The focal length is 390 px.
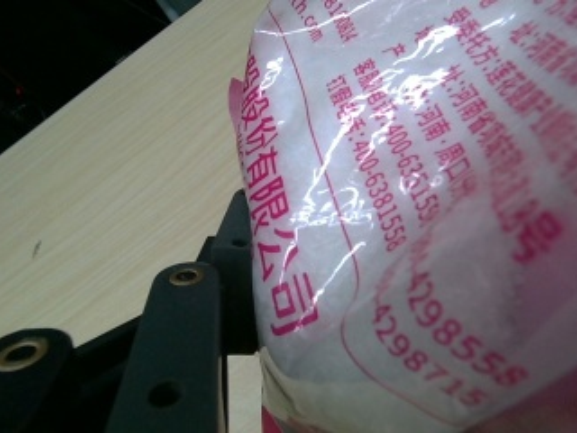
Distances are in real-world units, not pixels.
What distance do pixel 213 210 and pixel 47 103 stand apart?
1826 mm

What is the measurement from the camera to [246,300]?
8.4 centimetres

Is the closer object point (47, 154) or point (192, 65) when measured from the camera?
point (192, 65)

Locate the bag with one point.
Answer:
[485,208]

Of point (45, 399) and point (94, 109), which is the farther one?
point (94, 109)

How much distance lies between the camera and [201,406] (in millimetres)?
51

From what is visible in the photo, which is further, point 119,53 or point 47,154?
point 119,53

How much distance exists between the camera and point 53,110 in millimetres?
1733

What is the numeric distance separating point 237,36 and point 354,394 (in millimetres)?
366

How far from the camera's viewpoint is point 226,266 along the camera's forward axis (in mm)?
87

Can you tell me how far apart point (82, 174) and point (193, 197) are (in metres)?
0.146

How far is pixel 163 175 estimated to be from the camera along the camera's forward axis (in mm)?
290

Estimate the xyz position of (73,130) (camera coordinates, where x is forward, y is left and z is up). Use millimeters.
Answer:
(407, 220, 88)

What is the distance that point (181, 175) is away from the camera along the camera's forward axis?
0.918 ft

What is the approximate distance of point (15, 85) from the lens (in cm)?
164.9

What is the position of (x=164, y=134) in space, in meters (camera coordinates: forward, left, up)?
(0.322, 0.100, 0.067)

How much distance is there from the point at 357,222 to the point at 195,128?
26.4 centimetres

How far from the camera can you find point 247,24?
0.370m
